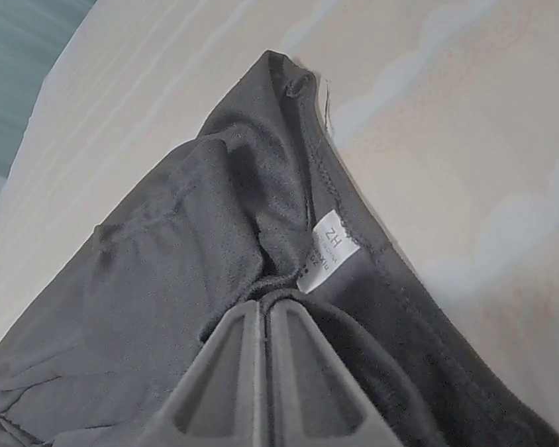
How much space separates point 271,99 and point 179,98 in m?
0.128

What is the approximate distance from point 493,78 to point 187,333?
0.161 m

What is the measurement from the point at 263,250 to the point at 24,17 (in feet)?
6.149

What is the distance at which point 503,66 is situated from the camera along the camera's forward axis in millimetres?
100

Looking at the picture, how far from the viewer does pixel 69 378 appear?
0.246 metres

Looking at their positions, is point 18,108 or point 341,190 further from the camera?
point 18,108

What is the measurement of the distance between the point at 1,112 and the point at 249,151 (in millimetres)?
2291

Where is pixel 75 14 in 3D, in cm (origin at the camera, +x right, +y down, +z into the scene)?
(-99.3, -95.2, 126.7)

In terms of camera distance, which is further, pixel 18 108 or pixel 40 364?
pixel 18 108

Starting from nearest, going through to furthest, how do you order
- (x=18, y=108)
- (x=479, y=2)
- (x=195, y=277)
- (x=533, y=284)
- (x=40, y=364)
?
(x=533, y=284), (x=479, y=2), (x=195, y=277), (x=40, y=364), (x=18, y=108)

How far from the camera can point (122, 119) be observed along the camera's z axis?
1.074 feet

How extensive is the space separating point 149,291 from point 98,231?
0.210 ft

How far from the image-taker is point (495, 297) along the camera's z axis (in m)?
0.094

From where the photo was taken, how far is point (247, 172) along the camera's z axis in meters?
0.158

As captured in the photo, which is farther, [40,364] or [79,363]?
[40,364]

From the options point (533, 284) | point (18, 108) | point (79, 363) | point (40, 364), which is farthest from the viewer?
point (18, 108)

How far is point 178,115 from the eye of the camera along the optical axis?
9.60 inches

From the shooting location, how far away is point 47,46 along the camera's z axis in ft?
4.468

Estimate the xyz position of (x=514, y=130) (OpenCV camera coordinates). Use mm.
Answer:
(76, -26, 96)

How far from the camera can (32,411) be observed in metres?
0.272

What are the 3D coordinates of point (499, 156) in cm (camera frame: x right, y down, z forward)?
(7.1, -1.8, 9.9)

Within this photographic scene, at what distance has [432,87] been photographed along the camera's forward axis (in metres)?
0.118

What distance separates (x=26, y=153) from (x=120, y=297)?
908 mm
